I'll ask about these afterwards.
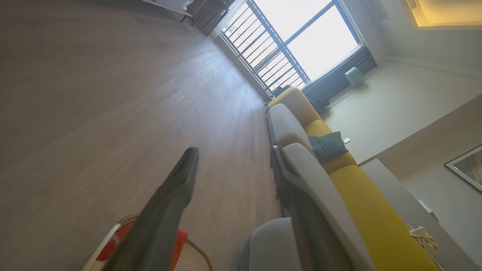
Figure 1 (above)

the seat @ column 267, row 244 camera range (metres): 0.67
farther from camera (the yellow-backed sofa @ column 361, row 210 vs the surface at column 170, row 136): yellow-backed sofa @ column 361, row 210
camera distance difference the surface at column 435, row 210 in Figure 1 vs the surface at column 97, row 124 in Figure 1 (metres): 0.92
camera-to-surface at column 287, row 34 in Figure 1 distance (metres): 3.41
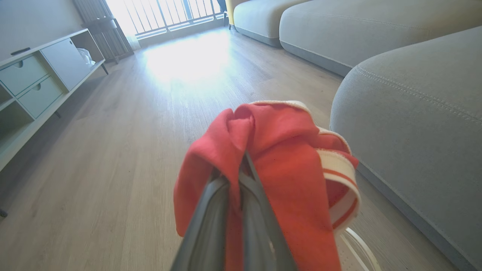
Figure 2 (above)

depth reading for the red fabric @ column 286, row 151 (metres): 0.11
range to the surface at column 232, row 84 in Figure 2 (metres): 1.31
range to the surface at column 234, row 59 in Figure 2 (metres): 1.70
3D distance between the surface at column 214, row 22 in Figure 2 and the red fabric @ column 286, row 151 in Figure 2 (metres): 3.56
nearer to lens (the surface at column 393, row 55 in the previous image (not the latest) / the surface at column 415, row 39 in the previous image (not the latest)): surface at column 415, row 39 in the previous image (not the latest)
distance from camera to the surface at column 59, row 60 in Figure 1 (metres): 0.69
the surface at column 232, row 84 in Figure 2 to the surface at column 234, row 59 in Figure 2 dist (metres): 0.51
